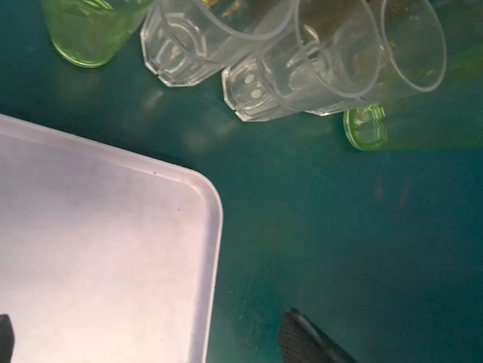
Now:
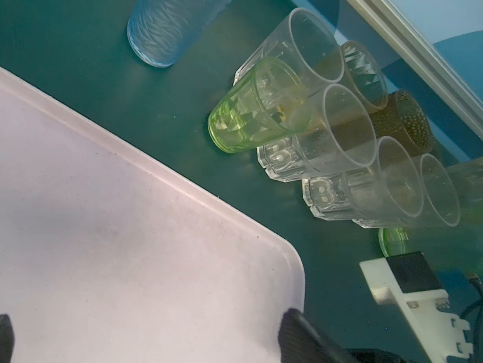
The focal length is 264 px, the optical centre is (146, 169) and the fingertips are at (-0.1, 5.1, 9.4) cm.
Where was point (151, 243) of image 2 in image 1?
out of view
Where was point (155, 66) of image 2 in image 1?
out of view
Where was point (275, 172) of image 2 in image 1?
[169, 76]
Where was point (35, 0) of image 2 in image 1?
out of view
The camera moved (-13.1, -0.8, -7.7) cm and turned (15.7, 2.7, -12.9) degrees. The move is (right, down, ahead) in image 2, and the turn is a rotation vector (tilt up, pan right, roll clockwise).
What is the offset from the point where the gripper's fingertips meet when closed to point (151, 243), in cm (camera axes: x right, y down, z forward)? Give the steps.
Same point in image 1: out of view, so can't triangulate
Depth ~ 22.7 cm
Right of the camera ~ 0.5 cm
Down from the camera ~ 5.9 cm
Offset = (right, down, depth) - fingertips = (0.5, 5.9, 22.7) - (-0.1, 5.1, 9.4) = (0.6, 0.8, 13.3) cm
Between the fingers? no
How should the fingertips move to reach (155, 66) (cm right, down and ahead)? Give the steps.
Same point in image 1: out of view, so can't triangulate
Depth ~ 28.4 cm
Right of the camera ~ 1.0 cm
Down from the camera ~ -10.3 cm
Offset = (right, down, depth) - fingertips = (1.0, -10.3, 28.4) - (-0.1, 5.1, 9.4) = (1.1, -15.4, 19.0) cm
Between the fingers? no
